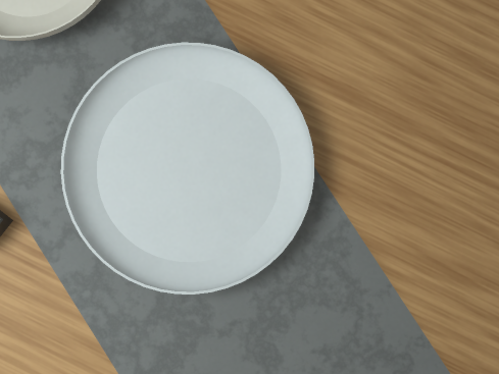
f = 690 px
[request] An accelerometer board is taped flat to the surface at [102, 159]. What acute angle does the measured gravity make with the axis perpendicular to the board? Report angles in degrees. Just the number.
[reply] 1
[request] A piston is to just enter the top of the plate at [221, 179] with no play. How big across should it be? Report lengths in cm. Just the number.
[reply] 19.2
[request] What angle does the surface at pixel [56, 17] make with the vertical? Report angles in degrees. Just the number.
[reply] 60
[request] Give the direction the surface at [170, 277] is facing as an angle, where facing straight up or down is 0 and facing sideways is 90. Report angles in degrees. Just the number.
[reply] 37
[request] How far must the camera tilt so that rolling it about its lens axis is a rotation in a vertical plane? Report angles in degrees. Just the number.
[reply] 85
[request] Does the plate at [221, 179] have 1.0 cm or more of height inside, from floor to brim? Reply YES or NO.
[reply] YES
